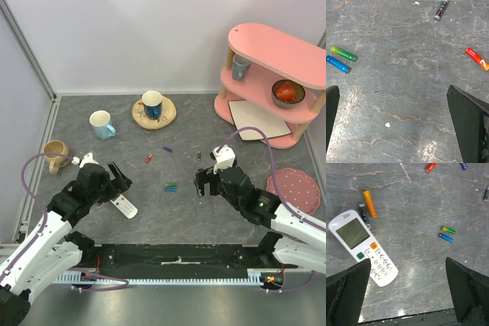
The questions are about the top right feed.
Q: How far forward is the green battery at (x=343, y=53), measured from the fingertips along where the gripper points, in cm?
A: To be level with the green battery at (x=343, y=53), the gripper must still advance 13.0 cm.
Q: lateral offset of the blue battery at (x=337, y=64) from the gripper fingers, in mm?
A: I need to move sideways to line up with the blue battery at (x=337, y=64), and the move is 86 mm to the left.
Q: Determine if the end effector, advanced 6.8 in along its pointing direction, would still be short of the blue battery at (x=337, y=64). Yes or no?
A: No.
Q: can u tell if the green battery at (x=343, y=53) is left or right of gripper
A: The lateral correction needed for the green battery at (x=343, y=53) is to the left.
